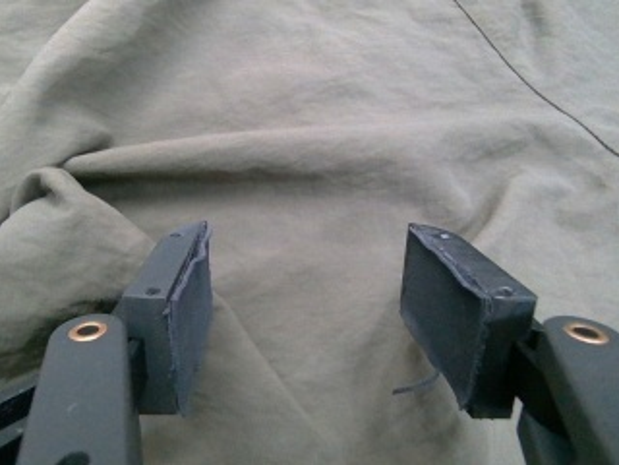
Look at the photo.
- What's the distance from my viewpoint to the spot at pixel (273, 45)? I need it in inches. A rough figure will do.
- Close to 7 inches.
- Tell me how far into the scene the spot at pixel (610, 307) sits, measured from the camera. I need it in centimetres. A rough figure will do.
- It's roughly 15 centimetres from the lens.
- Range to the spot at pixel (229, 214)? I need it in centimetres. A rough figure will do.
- Roughly 13 centimetres from the viewpoint.
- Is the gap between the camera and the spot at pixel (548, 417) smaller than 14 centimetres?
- Yep.
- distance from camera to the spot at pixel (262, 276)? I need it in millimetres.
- Somewhere near 127 millimetres.
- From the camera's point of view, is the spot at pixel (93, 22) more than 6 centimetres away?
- Yep.
